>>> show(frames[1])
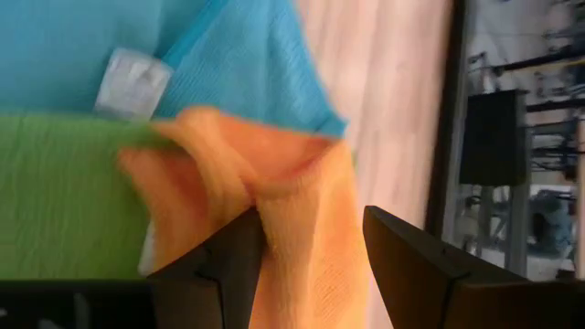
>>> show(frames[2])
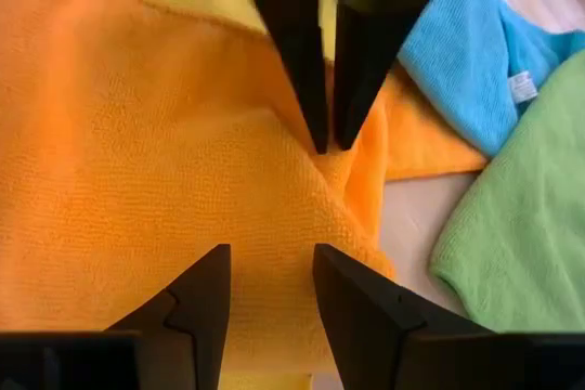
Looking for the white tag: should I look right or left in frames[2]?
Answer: Right
